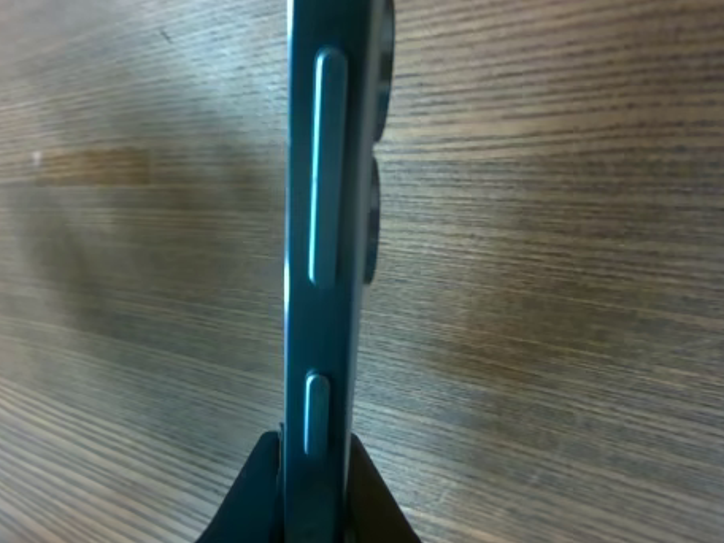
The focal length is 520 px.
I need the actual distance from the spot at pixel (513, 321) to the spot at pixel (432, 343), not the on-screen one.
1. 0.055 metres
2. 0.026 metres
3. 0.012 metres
2
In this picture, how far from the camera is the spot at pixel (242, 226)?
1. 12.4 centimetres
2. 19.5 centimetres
2
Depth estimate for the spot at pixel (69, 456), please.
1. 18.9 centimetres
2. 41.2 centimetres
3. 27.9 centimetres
3
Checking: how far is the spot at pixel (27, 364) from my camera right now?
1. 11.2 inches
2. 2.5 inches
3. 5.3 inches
1
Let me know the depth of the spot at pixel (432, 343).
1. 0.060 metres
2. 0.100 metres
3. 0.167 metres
3
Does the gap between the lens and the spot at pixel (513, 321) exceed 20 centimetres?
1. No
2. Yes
1
